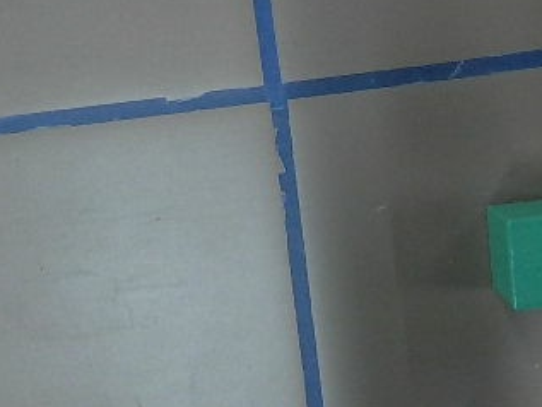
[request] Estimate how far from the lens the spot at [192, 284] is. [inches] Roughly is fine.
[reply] 19 in
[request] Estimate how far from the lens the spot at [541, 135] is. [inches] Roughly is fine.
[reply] 18 in
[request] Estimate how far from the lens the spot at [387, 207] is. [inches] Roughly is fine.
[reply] 18 in
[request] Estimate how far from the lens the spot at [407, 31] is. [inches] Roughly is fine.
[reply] 17 in
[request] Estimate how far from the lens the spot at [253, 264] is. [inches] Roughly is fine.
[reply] 18 in
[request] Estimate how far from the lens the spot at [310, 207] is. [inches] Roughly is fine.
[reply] 18 in
